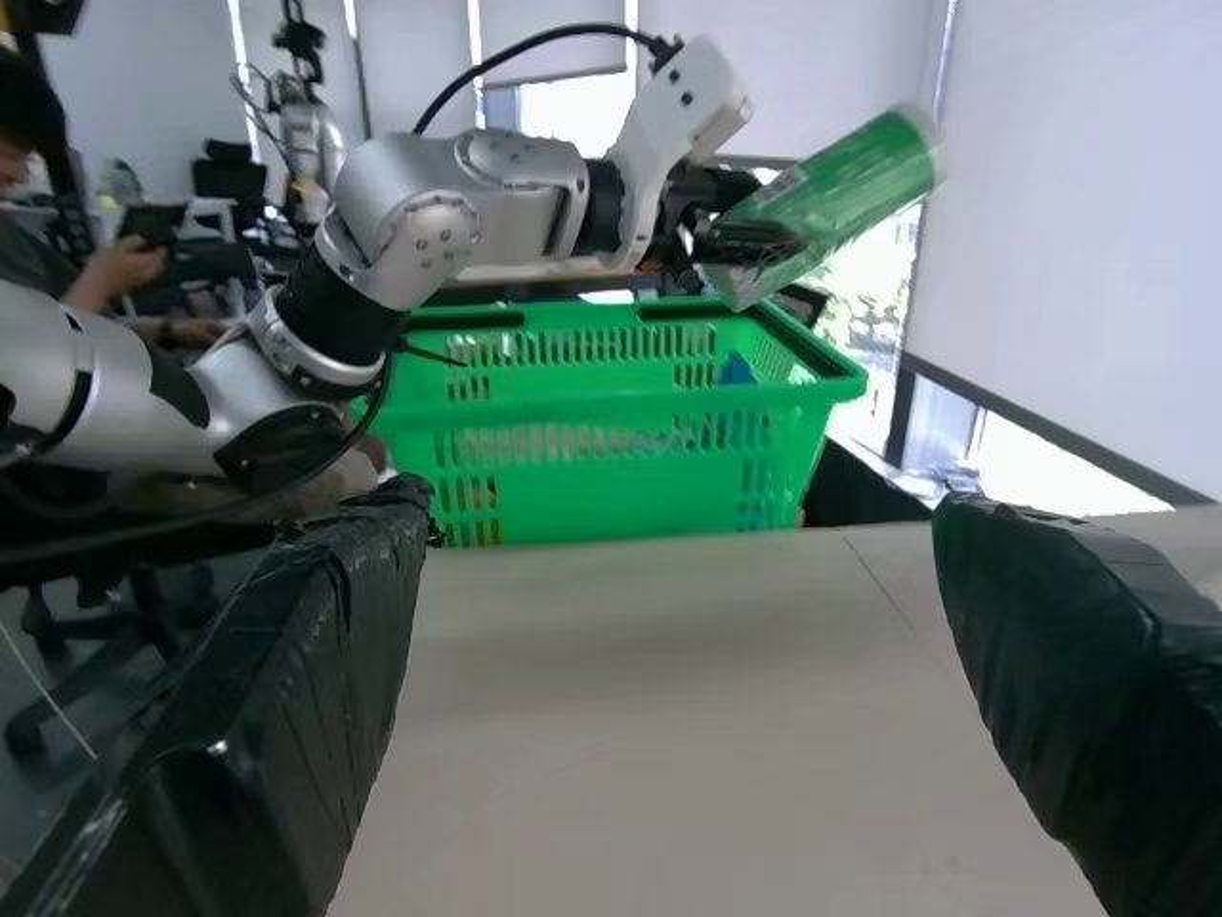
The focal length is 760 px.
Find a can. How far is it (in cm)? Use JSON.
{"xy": [875, 170], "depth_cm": 41.4}
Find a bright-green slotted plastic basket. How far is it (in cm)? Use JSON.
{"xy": [524, 453], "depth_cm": 59.3}
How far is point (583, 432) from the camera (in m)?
0.59
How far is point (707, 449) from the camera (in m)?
0.61
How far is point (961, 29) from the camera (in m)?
1.04
